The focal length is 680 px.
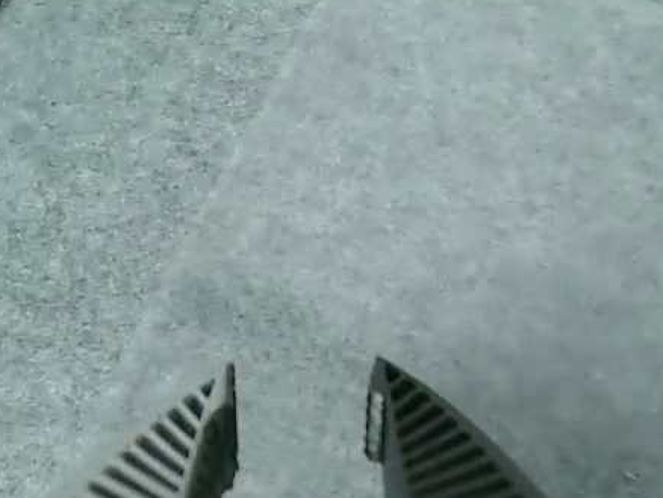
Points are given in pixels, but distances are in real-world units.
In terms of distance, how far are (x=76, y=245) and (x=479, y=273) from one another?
17.6cm

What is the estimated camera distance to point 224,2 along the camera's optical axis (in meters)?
0.341

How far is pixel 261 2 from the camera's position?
341mm

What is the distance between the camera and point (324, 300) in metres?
0.290

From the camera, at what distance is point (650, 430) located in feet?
0.899

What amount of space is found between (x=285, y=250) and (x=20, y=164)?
13.0 centimetres

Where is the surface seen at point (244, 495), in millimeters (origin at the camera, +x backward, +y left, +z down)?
(-262, 34, 96)

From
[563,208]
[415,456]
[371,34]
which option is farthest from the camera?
[371,34]

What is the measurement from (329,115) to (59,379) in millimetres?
167

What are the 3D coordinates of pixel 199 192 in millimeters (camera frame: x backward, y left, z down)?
(-306, 60, -25)

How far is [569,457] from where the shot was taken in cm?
27.0

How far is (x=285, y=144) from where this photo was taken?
0.315 m

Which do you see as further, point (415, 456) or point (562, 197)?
point (562, 197)

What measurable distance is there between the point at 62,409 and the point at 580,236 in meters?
0.230

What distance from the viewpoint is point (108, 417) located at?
272 mm

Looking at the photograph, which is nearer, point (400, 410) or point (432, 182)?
point (400, 410)

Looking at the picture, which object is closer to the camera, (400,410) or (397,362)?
(400,410)

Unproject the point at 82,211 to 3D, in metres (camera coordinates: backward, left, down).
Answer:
(-0.302, 0.112, -0.017)

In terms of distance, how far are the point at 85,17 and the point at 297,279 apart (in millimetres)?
172

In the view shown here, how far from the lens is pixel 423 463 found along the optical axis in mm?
101

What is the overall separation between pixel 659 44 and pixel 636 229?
3.74 inches

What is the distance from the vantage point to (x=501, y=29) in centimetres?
33.6

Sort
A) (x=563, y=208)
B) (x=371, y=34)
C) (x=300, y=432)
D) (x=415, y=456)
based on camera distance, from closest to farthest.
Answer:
(x=415, y=456), (x=300, y=432), (x=563, y=208), (x=371, y=34)
